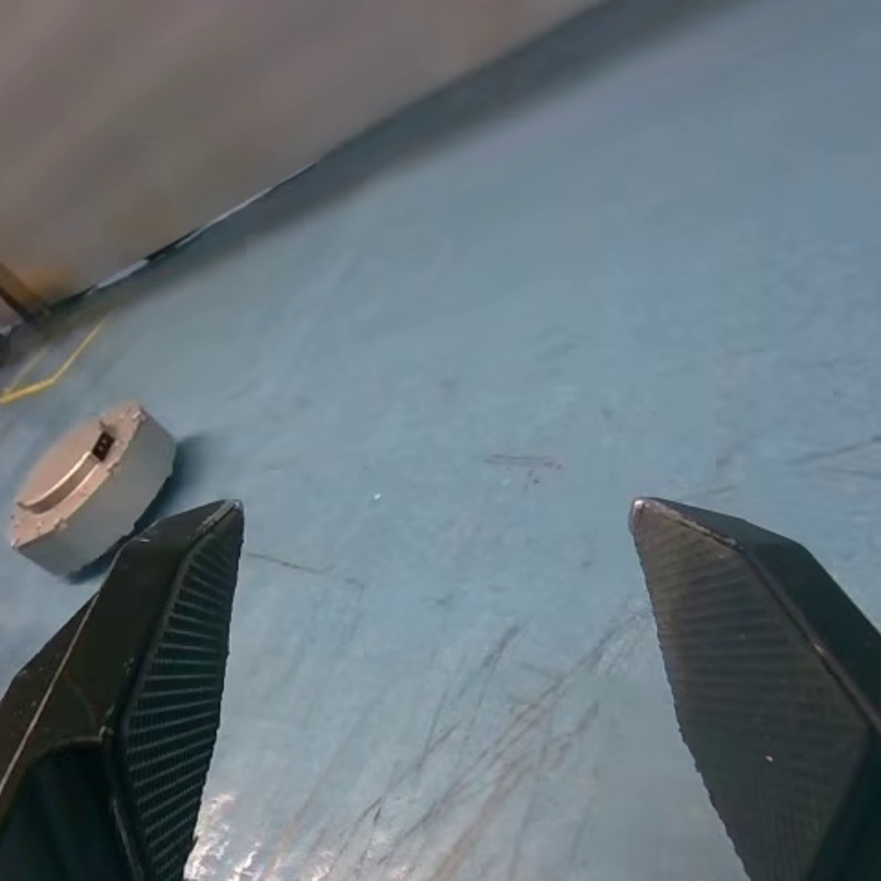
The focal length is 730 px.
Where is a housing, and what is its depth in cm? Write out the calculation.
Location: (94, 485)
Opposite edges: (29, 557), (155, 419)
Apparent span = √((155 - 29)² + (557 - 419)²) = 187 px
Actual span ≈ 8.7 cm
Distance from the camera = focal length · actual span / apparent span = 730 · 8.7 / 187 = 34.0 cm
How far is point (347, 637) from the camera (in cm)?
21.9
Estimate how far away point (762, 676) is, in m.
0.07
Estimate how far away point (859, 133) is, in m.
0.23
